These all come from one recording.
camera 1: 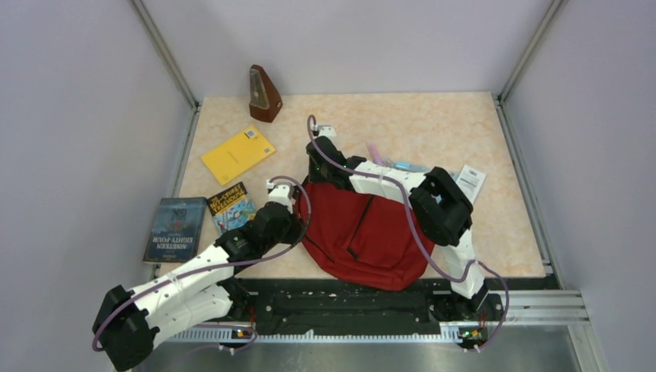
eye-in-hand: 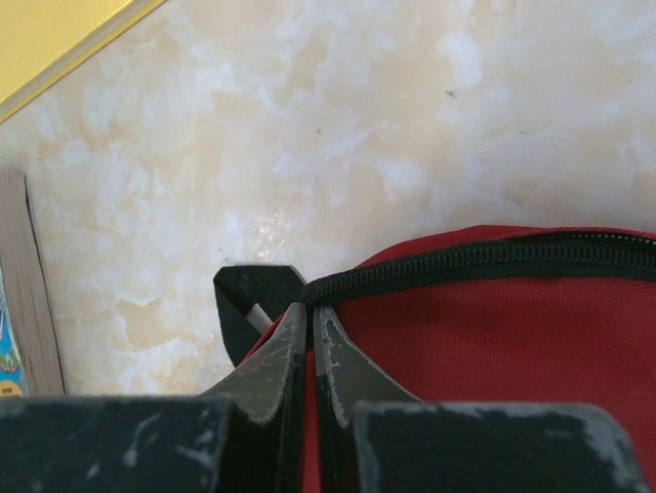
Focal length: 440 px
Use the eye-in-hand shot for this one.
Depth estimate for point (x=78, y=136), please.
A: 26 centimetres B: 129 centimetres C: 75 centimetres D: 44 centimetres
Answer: A
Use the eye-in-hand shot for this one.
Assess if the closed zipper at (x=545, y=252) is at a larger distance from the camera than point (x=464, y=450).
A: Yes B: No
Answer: A
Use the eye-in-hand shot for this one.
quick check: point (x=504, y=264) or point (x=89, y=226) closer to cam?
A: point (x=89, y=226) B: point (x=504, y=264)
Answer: B
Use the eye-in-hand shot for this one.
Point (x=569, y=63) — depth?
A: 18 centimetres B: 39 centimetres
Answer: A
